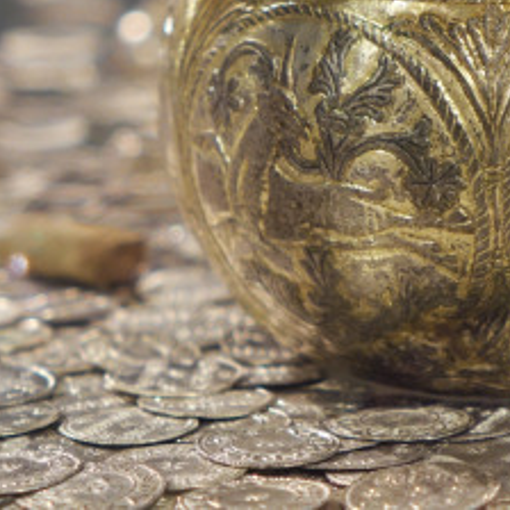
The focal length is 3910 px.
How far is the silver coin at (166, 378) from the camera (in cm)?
61.7
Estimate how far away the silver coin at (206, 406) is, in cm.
60.5
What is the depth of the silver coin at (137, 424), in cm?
59.7
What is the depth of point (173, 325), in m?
0.644
